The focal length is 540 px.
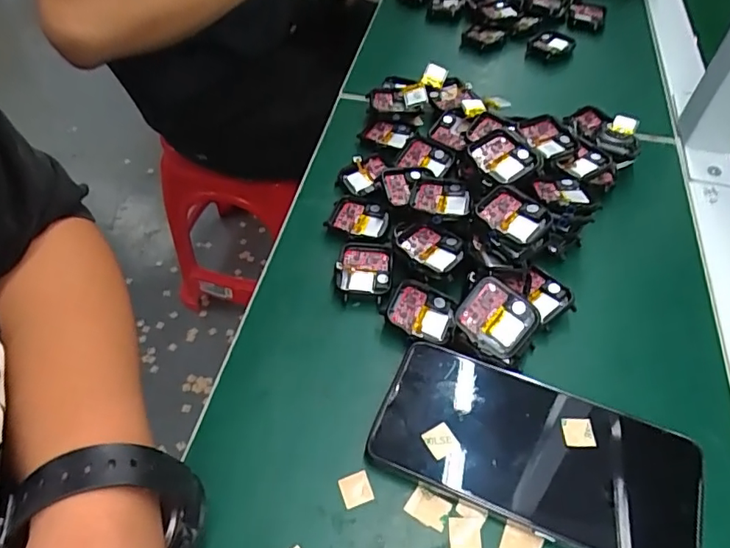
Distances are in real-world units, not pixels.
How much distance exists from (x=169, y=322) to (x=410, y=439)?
0.995 m

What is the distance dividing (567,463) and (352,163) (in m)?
0.260

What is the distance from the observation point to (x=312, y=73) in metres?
0.638

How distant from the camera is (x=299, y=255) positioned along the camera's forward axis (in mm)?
386

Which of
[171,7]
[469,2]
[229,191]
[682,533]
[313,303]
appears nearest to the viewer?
[682,533]

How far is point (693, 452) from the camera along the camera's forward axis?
276 mm

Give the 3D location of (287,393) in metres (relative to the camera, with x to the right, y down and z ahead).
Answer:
(-0.046, 0.070, 0.315)

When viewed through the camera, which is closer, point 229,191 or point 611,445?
point 611,445

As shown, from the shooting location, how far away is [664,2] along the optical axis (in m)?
0.606

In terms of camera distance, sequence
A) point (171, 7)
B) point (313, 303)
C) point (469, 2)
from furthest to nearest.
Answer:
point (469, 2), point (171, 7), point (313, 303)

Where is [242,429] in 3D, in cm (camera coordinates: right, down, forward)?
(-6.9, 8.8, 30.2)

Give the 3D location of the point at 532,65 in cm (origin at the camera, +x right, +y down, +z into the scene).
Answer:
(16.8, -20.9, 53.7)

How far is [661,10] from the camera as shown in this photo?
600mm

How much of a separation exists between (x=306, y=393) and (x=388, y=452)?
2.44 inches

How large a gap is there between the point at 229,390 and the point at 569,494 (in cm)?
19.3

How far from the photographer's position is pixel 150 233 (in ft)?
4.396

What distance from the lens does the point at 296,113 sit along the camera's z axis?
71.0 centimetres

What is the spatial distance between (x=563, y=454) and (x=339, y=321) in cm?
15.2

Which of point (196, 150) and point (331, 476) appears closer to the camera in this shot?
point (331, 476)

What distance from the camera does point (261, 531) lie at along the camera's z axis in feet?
0.879

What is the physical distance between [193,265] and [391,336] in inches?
32.41

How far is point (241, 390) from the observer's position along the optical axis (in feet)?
1.038
